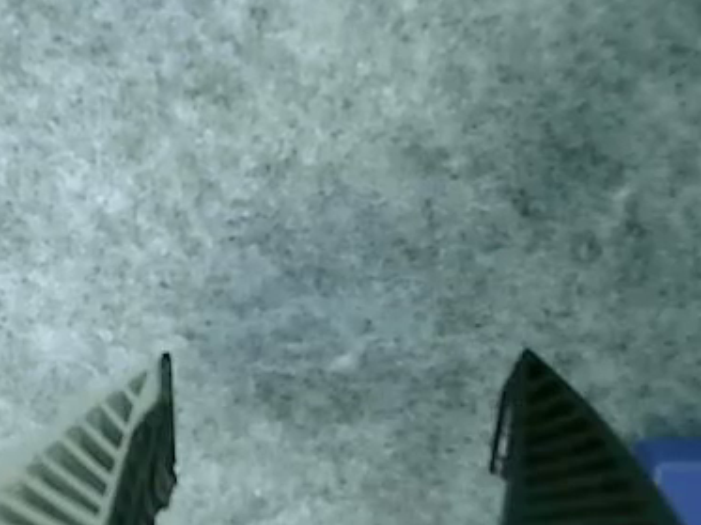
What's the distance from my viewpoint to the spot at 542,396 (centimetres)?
11.2cm
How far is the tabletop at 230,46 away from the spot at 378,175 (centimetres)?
2.9cm
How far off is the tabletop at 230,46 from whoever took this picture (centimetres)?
11.9cm
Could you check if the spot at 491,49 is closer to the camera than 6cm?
no
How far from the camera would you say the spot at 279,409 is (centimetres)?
13.9cm
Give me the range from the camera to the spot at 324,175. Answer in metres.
0.127m
